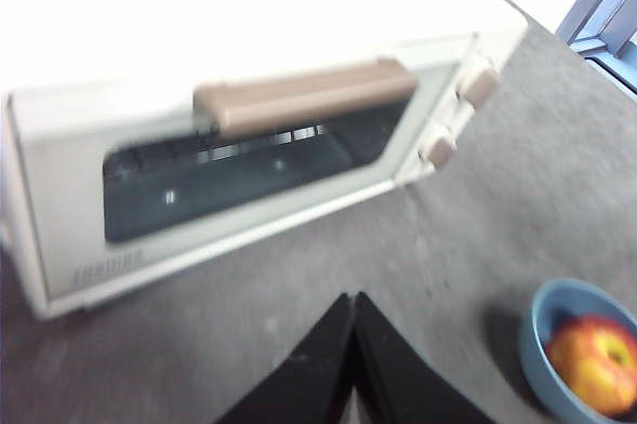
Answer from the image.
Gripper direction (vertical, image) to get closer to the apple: down.
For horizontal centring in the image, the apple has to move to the left.
